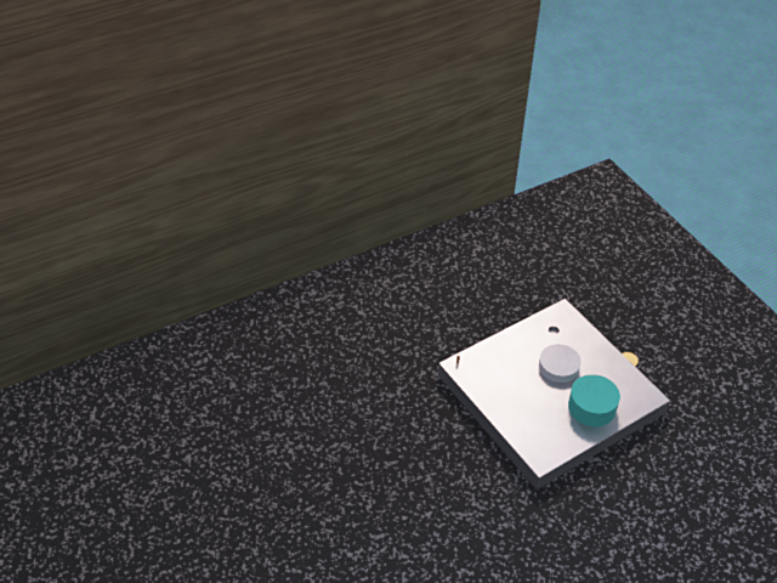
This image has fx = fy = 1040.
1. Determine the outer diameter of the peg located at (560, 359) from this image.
about 1.8 inches
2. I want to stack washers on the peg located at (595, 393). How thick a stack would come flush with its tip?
about 0.9 inches
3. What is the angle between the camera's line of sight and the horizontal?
about 47 degrees
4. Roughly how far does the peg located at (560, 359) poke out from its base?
about 0.5 inches
